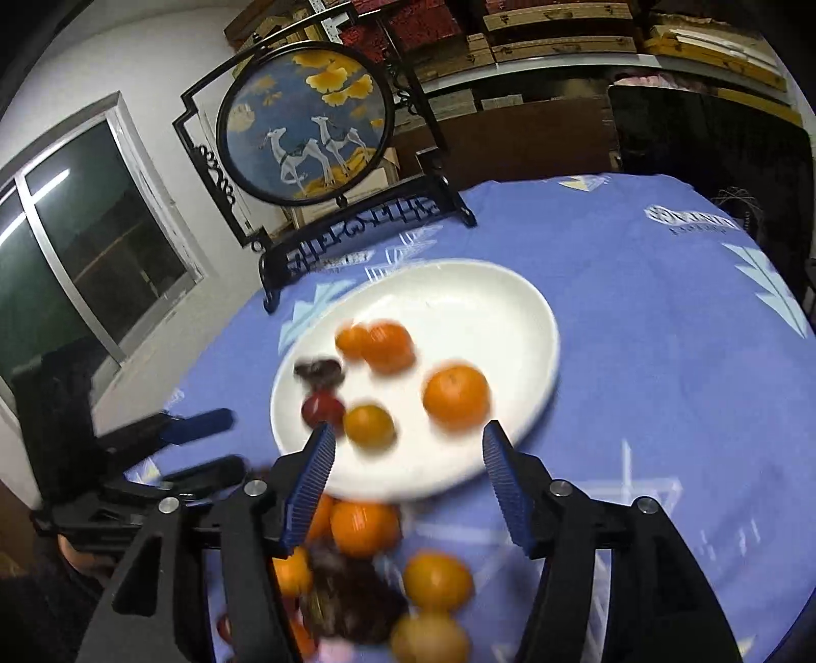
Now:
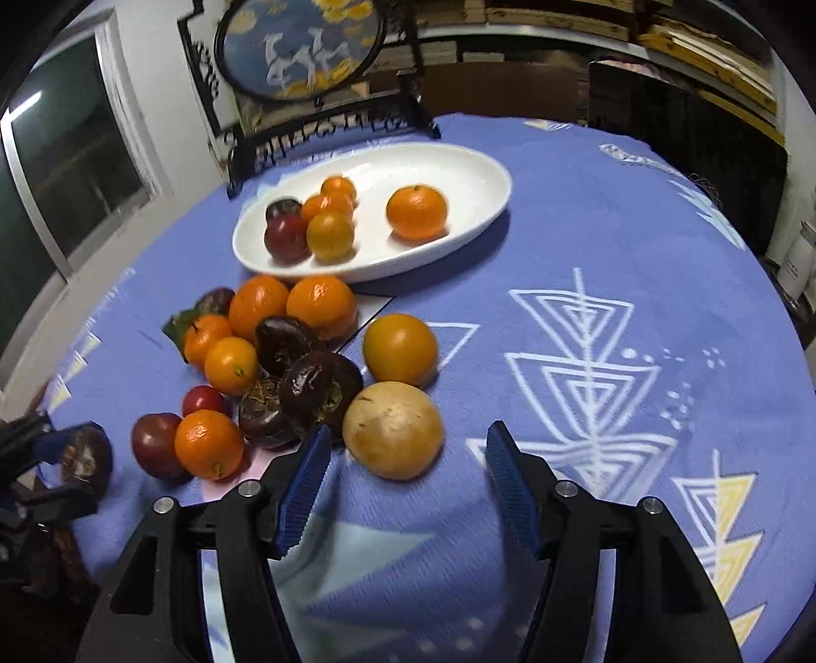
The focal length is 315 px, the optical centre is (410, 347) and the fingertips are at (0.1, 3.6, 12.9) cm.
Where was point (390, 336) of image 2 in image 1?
[427, 578]
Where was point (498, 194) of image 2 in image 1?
[544, 356]
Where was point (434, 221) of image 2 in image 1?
[475, 408]
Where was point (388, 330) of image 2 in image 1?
[425, 572]
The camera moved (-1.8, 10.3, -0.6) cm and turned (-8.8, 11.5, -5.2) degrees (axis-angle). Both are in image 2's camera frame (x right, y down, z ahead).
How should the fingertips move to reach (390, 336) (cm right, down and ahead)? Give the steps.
Match in image 1: (427, 578)
Lens distortion: too large to triangulate
Depth by eye ≈ 14.5 cm
Right of the camera = (x - centre x) × depth / focal length = (390 - 410) × 14.5 / 315 = -0.9 cm
Down from the camera = (y - centre y) × depth / focal length = (336 - 347) × 14.5 / 315 = -0.5 cm
Offset = (right, down, depth) - fingertips = (-0.9, -0.5, 14.5) - (0.1, 3.6, 12.9) = (-1.0, -4.1, 1.6) cm
Is that point where the fingertips would close? no
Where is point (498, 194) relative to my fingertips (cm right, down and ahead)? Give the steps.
Match in image 1: (544, 356)
Lens distortion: too large to triangulate
Depth by eye ≈ 22.8 cm
Right of the camera ≈ 7.2 cm
Down from the camera ≈ -12.5 cm
Offset = (right, down, depth) - fingertips = (7.2, -12.5, 22.8) - (0.1, 3.6, 12.9) = (7.1, -16.1, 9.9) cm
Is that point where the fingertips would close? no
